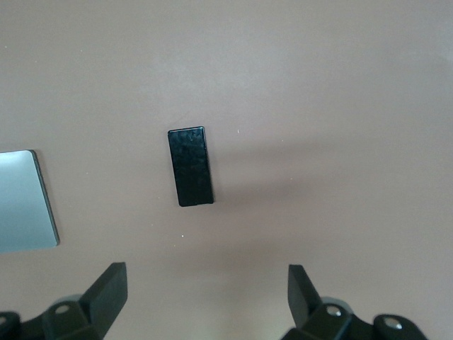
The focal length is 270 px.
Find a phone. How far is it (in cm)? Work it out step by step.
Position in the image: (187, 142)
Endpoints: (185, 128), (196, 204)
Size in pixels = √((196 − 185)² + (204 − 128)²) = 77 px
Real size ≈ 15.8 cm
Depth = focal length × real size ÷ size in pixels = 270 × 15.8 ÷ 77 = 55.4 cm
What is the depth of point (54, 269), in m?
0.61
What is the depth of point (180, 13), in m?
0.50
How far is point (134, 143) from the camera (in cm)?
54.7
